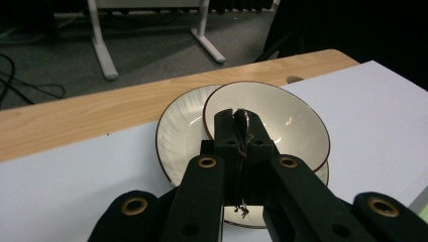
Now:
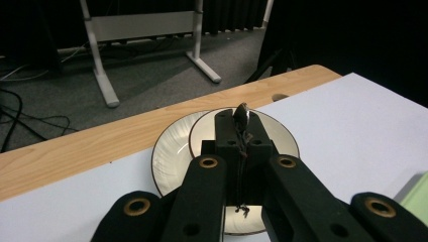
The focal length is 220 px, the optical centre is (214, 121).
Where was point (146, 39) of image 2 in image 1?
[150, 11]
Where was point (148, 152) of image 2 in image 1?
[152, 126]
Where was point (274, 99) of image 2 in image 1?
[288, 81]
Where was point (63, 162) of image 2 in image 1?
[53, 130]
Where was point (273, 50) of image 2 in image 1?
[281, 34]
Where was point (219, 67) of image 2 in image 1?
[224, 47]
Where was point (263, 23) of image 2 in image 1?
[273, 5]
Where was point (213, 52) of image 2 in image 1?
[218, 32]
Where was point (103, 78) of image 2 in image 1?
[102, 48]
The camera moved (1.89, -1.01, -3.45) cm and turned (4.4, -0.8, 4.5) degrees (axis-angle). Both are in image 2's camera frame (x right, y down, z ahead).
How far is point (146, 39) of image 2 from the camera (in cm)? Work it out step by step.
In image 1: (150, 11)
Lens distortion: small
With the camera's turn undone = (150, 11) rotated by (-4.4, 0.8, -4.5) degrees = (148, 37)
Shift in x = 148 − 146 = 2 px, too small to triangulate
Depth by eye ≈ 206.4 cm
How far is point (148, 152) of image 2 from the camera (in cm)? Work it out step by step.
In image 1: (152, 126)
Lens distortion: small
With the camera's turn undone = (152, 126) rotated by (-4.4, 0.8, -4.5) degrees = (156, 148)
Shift in x = 156 − 148 = 8 px, too small to triangulate
Depth by eye ≈ 29.4 cm
